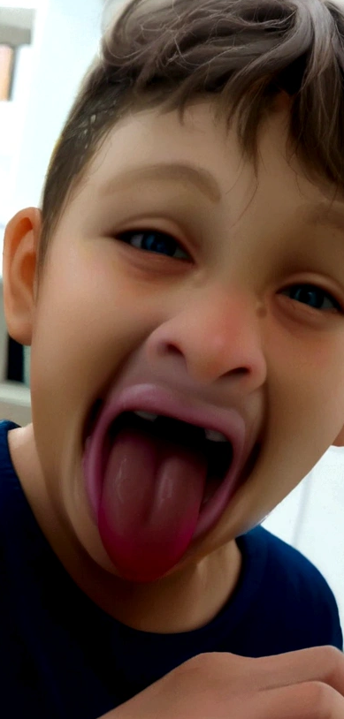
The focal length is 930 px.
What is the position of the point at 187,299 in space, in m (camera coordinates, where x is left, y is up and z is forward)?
(-0.01, 0.03, 0.42)

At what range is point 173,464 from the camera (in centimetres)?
43

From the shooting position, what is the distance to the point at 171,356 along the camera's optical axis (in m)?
0.41

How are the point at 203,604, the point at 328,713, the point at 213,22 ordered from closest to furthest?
the point at 328,713
the point at 213,22
the point at 203,604

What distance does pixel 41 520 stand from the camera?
553mm

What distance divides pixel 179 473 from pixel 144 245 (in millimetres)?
109

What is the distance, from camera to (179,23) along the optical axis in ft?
1.67

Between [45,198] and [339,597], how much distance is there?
178 cm

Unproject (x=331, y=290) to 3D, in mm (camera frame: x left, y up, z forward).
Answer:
(-77, 33, 452)

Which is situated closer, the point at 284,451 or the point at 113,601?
the point at 284,451

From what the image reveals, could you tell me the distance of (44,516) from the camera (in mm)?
554

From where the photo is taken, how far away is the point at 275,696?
41 cm

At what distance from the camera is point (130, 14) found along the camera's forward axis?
0.54 m

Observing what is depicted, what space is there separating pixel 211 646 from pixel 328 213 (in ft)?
0.96

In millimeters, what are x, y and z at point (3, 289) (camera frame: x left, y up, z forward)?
(98, 40, 556)

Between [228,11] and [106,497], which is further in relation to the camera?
[228,11]

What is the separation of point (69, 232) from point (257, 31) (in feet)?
0.47

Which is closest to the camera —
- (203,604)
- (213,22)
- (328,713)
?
(328,713)

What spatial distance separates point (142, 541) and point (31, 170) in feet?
9.75

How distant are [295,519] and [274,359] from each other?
180cm

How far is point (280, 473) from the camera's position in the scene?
0.47 meters

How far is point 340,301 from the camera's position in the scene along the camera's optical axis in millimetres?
461

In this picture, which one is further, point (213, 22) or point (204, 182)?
point (213, 22)
